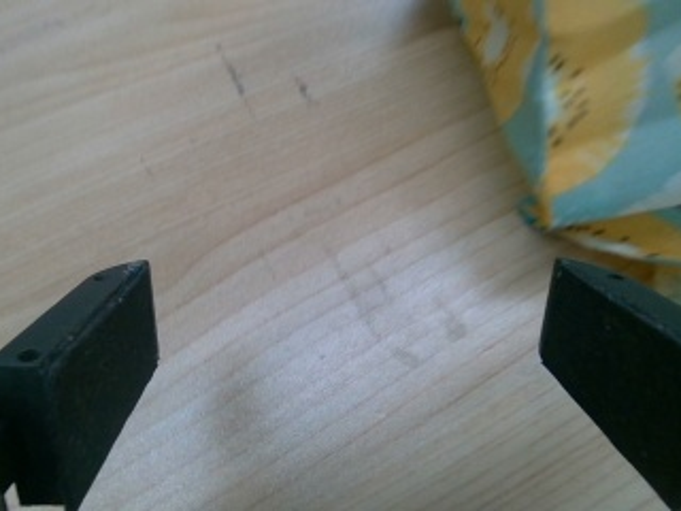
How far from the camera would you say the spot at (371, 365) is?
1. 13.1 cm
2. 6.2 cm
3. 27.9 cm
1

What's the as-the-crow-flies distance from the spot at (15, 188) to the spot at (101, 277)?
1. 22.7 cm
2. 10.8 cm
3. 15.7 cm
2

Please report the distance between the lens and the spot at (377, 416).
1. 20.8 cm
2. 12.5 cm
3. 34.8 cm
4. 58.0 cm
2

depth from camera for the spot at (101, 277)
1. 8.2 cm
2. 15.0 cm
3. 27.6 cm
1

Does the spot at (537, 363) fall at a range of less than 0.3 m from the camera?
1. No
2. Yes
2

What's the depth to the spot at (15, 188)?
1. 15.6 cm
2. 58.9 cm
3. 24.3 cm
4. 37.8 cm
1

